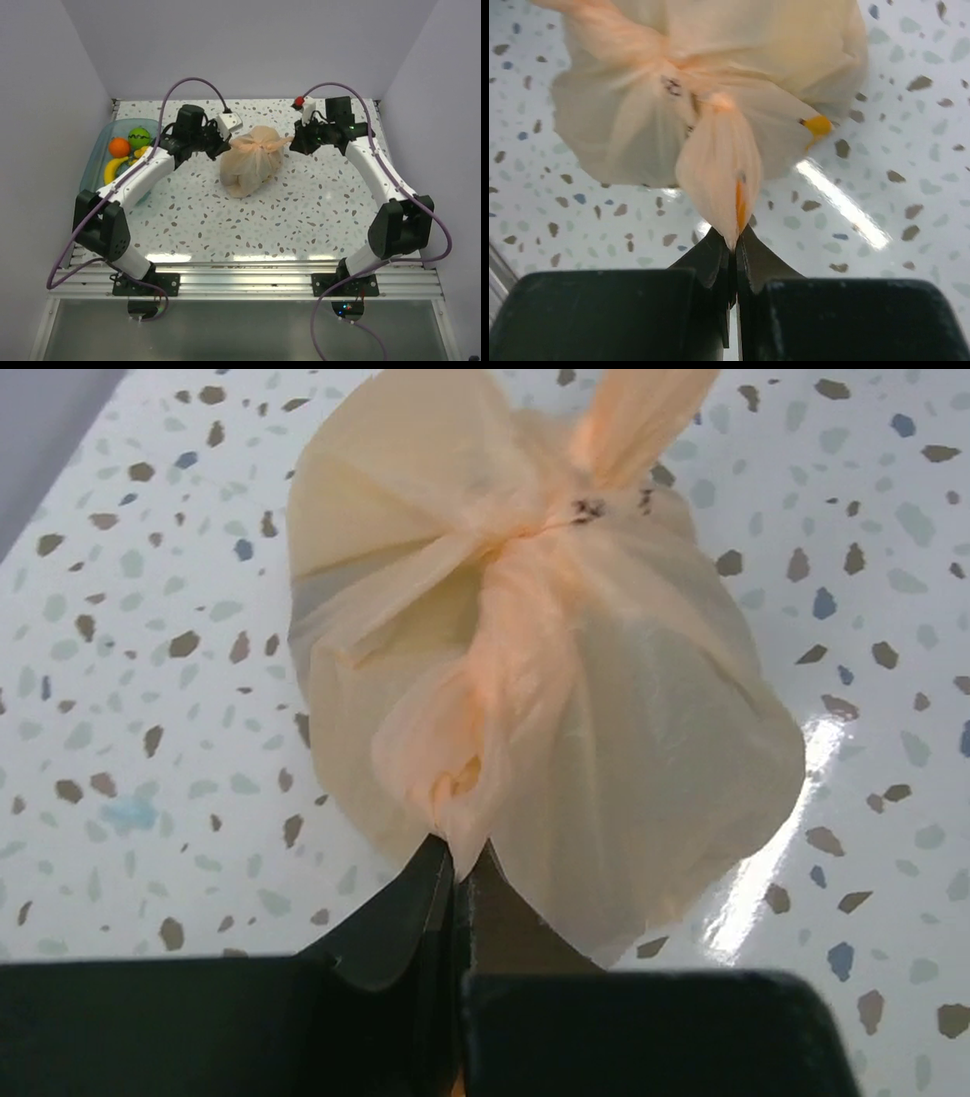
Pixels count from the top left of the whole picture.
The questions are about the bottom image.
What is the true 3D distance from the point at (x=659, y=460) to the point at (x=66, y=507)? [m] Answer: That's roughly 0.389m.
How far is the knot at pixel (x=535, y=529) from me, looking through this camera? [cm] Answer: Depth: 18.6cm.
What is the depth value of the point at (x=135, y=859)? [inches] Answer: 14.1in from the camera.
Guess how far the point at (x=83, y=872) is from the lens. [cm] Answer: 36.0cm from the camera.
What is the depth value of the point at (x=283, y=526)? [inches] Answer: The point at (x=283, y=526) sits about 15.2in away.
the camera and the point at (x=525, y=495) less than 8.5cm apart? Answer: no
